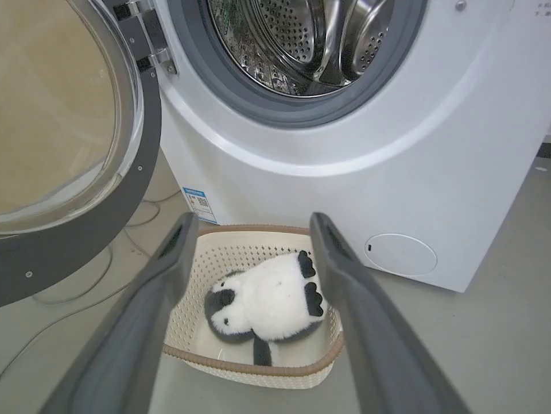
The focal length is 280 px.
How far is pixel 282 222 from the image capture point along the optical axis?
0.586 meters

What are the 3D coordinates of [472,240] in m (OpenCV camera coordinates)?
(0.283, 0.048, 0.430)

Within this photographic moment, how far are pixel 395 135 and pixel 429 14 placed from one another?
13.8cm

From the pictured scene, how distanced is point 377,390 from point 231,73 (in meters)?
0.496

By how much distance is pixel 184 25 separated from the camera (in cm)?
40.4

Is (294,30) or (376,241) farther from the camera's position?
(294,30)

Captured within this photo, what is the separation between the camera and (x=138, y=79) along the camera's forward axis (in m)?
0.414

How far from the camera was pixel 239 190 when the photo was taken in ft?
1.899

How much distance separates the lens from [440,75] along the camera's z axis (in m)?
0.322

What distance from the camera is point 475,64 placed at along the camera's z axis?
0.976 ft

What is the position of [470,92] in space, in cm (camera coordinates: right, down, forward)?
(20.2, -12.0, 30.6)

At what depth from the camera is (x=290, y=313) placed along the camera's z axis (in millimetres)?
443

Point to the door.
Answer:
[26, 271]

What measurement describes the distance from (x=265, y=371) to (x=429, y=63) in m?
0.403

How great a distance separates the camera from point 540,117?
0.969ft

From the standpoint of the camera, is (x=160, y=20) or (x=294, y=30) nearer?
(x=160, y=20)

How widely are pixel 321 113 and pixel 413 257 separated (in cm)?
28.9

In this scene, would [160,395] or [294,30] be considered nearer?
[160,395]
